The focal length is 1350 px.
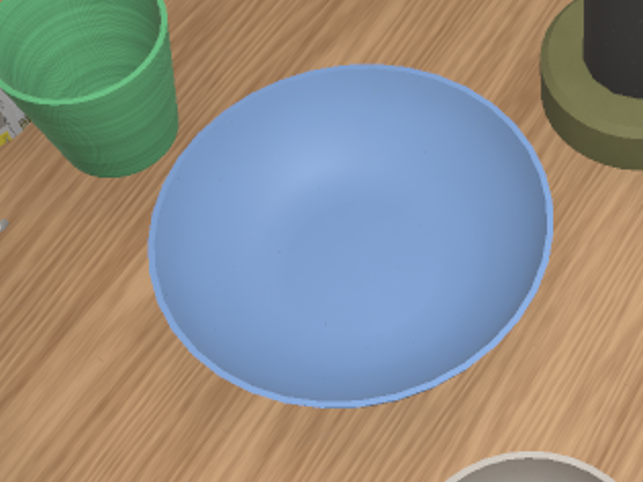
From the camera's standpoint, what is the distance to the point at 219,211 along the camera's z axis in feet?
2.206

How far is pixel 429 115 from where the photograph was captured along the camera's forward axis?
676mm

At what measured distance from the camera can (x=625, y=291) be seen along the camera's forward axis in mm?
636

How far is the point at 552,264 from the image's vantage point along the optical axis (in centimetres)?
65.0

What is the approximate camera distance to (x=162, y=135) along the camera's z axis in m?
0.704

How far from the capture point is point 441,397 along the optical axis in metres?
0.622

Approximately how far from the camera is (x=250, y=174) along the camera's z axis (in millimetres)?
682
